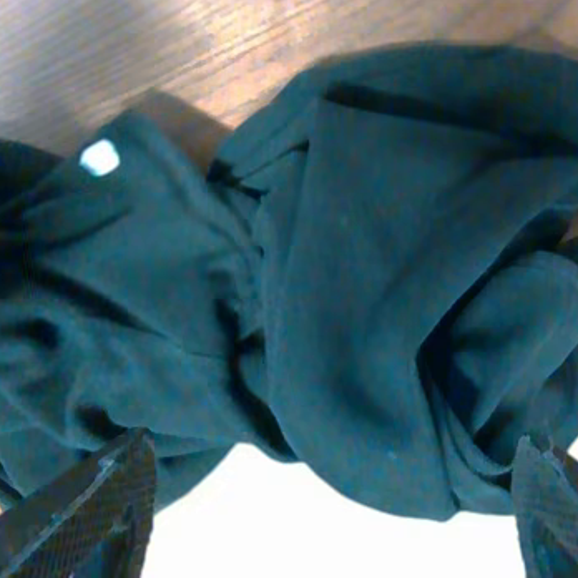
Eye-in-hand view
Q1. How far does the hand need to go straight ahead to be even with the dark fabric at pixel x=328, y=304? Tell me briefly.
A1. 0.126 m along the approach axis.

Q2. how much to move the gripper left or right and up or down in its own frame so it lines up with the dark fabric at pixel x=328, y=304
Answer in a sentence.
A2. Move 0.004 m to the left and 0.032 m down.

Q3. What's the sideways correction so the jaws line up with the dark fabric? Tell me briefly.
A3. Just about 0.004 m to the left.

